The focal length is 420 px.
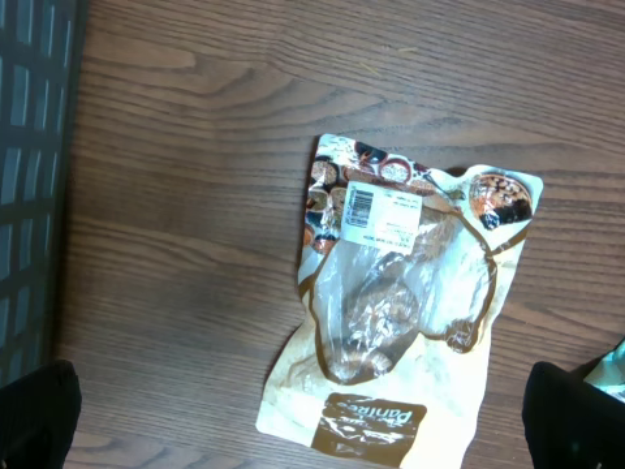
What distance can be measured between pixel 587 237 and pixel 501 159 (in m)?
0.09

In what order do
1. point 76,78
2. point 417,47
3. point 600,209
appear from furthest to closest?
point 600,209, point 417,47, point 76,78

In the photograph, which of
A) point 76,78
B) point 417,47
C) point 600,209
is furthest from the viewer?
point 600,209

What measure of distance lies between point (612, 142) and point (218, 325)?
316 millimetres

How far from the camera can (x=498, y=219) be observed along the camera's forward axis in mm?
302

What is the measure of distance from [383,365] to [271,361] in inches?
3.23

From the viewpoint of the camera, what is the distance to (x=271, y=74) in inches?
11.27

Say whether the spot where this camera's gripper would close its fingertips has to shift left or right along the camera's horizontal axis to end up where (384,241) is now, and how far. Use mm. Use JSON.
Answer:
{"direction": "right", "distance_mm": 51}

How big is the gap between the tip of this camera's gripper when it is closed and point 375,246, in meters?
0.19

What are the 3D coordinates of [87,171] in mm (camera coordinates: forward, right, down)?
(284, -155, -43)

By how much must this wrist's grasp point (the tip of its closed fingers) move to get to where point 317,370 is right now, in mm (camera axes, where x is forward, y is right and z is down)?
(213, 8, 65)

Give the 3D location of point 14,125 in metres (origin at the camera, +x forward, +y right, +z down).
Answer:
(0.195, -0.142, -0.052)

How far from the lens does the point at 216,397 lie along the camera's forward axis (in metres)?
0.31

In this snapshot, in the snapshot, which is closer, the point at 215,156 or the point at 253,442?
the point at 215,156

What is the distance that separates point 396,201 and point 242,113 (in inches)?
4.70

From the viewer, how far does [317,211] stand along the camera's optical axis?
0.29 metres

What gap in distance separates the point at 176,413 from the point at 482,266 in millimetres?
248

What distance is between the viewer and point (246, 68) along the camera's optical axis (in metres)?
0.28

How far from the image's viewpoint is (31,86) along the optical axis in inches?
8.18

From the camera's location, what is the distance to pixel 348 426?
1.055 feet

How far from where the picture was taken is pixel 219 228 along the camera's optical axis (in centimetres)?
29.7

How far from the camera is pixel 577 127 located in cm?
30.9

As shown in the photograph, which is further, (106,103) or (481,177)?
(481,177)

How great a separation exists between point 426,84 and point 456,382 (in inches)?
8.39

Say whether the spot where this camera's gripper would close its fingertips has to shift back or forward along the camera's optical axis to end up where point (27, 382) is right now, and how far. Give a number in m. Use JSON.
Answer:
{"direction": "back", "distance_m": 0.018}

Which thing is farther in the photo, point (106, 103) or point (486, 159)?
point (486, 159)

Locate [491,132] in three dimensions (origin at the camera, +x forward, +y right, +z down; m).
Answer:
(0.304, 0.127, -0.072)
